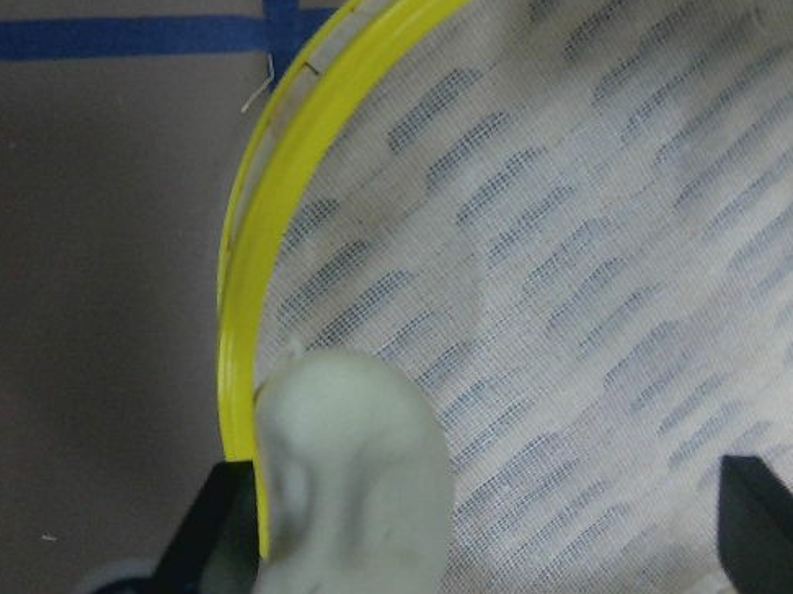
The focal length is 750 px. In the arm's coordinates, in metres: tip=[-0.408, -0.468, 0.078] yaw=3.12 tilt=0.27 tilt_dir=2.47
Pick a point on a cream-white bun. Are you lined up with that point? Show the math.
Cream-white bun: at (356, 480)
Spot straight below the gripper: (424, 356)
Offset right in the image ~ -0.025 m
Offset up in the image ~ -0.008 m
Image right, in the arm's axes = (cos(yaw), sin(yaw)) = (cos(3.12), sin(3.12)) = (-1.000, 0.022)
Image up, in the arm's axes = (-sin(yaw), cos(yaw)) = (-0.022, -1.000)
Move = offset right * image right + offset up * image up = -0.025 * (-1.000, 0.022) + (-0.008) * (-0.022, -1.000) = (0.025, 0.007) m
New position = tip + move = (-0.408, -0.468) + (0.025, 0.007) = (-0.383, -0.461) m
Length of the move = sqrt(0.025**2 + 0.007**2) = 0.026 m
Lined up (within 0.02 m)? 0.026 >= 0.02, so no
